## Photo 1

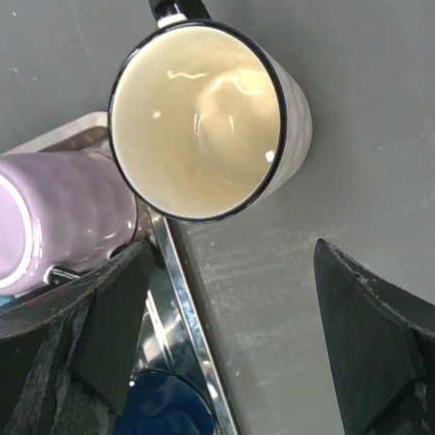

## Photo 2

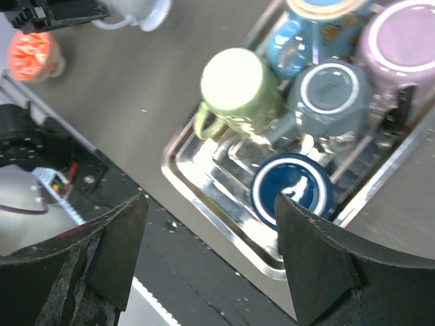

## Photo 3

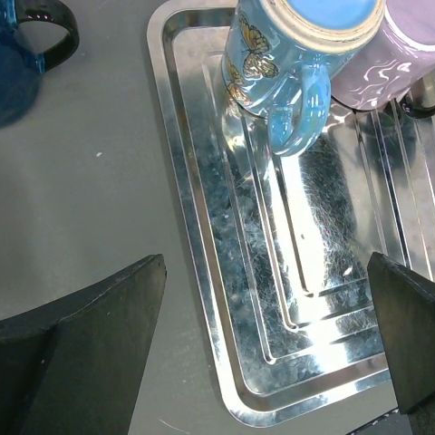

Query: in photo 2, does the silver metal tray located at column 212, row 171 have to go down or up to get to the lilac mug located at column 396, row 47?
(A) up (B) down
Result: (A)
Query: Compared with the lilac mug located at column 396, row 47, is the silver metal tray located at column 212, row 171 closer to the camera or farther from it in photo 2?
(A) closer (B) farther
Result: (B)
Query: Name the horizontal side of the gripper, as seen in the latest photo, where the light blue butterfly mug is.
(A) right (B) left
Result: (A)
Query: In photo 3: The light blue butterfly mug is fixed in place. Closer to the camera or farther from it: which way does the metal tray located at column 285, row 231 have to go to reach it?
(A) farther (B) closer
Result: (B)
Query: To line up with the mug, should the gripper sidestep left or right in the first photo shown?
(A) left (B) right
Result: (A)
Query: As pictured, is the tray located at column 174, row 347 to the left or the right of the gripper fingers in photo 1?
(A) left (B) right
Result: (A)
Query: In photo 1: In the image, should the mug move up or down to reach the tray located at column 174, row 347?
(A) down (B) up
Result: (A)
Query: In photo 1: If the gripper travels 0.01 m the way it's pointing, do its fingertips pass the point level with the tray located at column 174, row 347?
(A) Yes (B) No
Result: (B)
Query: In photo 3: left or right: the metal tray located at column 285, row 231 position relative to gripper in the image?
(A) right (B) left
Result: (A)
